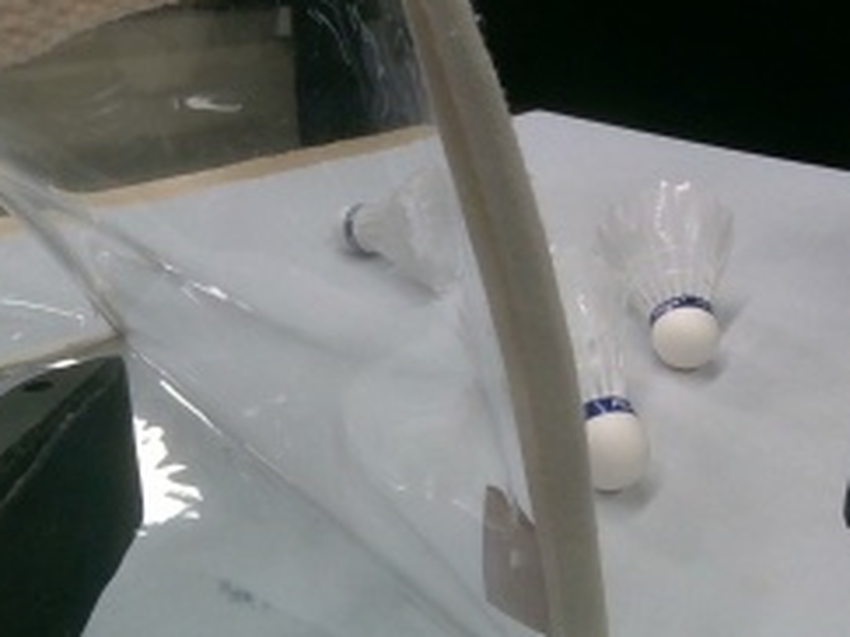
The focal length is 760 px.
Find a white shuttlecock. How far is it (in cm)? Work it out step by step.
Position in the image: (666, 229)
Opposite edges: (626, 299), (730, 250)
Size in the image = √((730 - 626)² + (299 - 250)²) = 115 px
Physical size ≈ 5.0 cm
Depth = focal length · physical size / size in the image = 760 · 5.0 / 115 = 33.0 cm
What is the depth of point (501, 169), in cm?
10.1
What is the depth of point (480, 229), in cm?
10.5
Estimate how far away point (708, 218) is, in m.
0.327
